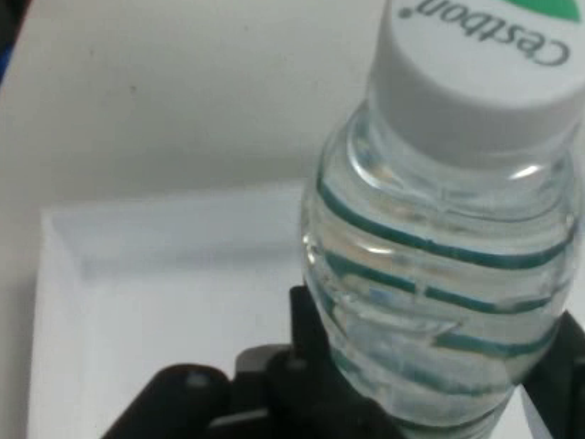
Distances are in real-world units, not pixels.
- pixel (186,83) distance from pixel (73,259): 147mm
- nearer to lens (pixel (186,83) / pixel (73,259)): pixel (73,259)
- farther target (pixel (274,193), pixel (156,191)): pixel (156,191)
